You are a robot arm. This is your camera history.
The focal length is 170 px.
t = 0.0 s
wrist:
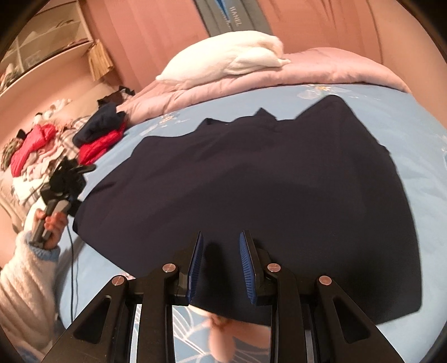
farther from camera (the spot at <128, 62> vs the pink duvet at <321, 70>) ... The spot at <128, 62>
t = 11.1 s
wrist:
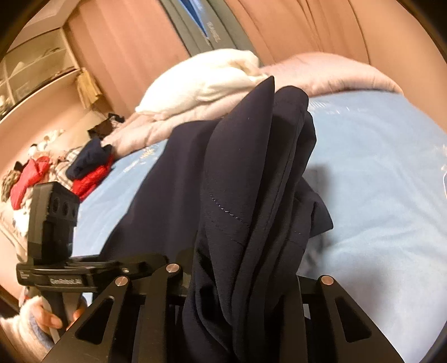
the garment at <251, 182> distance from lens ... 6 centimeters
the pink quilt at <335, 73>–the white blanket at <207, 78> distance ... 41 centimeters
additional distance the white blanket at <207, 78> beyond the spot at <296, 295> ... 40 centimeters
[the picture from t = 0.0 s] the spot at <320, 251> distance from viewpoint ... 10 centimeters
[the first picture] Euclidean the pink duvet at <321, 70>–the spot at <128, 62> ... 133 centimeters
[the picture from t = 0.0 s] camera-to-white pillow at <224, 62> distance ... 46 centimeters
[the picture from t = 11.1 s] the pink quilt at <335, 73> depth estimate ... 34 centimeters
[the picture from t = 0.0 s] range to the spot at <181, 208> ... 16 centimeters
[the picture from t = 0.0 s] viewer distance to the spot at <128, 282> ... 6 centimeters
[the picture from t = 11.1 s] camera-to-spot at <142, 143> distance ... 65 centimeters
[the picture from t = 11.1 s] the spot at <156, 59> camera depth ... 86 centimeters
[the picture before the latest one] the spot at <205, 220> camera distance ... 15 centimeters
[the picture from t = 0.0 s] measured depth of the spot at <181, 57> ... 49 centimeters
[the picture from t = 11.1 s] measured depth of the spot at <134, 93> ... 105 centimeters
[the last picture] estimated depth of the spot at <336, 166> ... 19 centimeters
